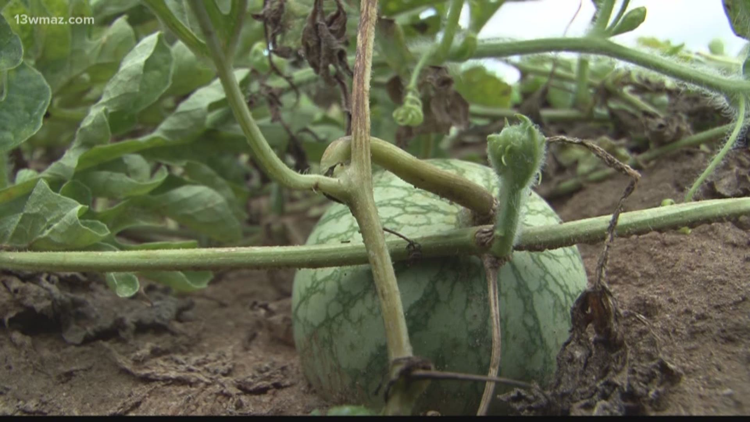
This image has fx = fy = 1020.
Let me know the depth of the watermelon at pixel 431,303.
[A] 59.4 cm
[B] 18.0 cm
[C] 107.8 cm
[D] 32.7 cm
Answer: A
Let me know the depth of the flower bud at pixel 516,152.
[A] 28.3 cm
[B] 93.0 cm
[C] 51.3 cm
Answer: C
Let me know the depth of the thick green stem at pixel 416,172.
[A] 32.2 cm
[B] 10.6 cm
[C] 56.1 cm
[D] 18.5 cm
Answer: C
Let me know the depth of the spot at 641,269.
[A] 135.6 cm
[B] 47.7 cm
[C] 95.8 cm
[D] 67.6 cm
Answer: D
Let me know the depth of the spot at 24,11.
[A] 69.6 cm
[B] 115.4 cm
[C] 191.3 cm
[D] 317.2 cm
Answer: A
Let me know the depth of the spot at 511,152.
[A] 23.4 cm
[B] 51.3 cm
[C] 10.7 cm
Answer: B
